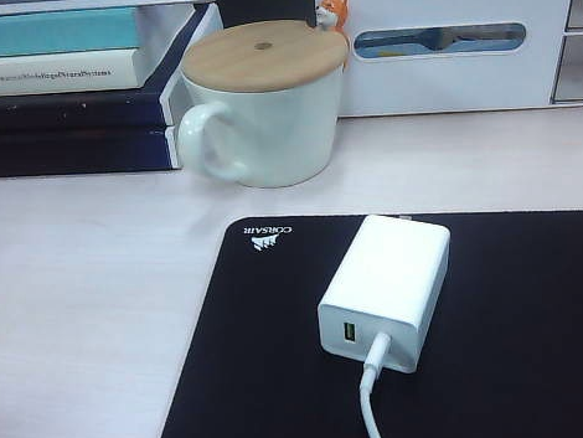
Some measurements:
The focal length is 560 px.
- spatial distance the white charger at pixel <386, 290> to the black mat at pixel <552, 380> (centimeters): 8
- spatial distance the spot at <579, 97> to the spot at <115, 144> (centimeters): 33
- spatial distance the spot at <304, 369> to the spot at <55, 238> (centimeters): 19
- spatial distance the spot at <104, 3> to the spot at <272, 123> (centimeters): 16
- the white charger at pixel <386, 290> depth value (centimeters): 24
- proximity winner the spot at <579, 97> vs the black mat at pixel <552, 380>: black mat at pixel <552, 380>
- the spot at <104, 3> observed depth (centimeters): 40
